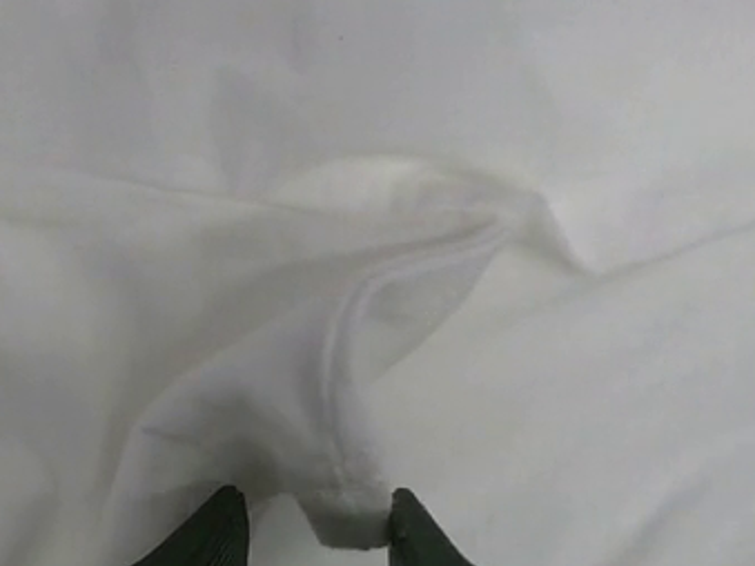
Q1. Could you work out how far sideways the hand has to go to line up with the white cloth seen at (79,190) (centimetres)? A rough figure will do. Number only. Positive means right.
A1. -4

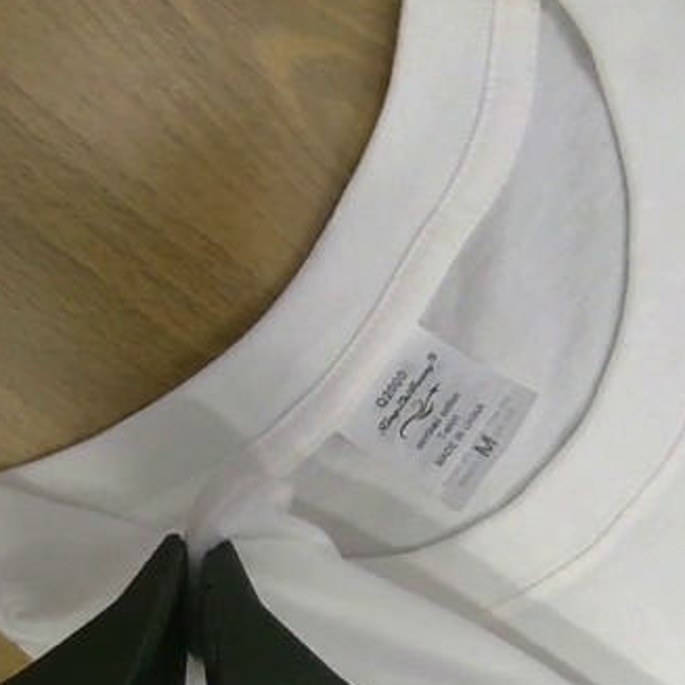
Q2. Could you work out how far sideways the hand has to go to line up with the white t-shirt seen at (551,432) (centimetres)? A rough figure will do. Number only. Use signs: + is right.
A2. 8

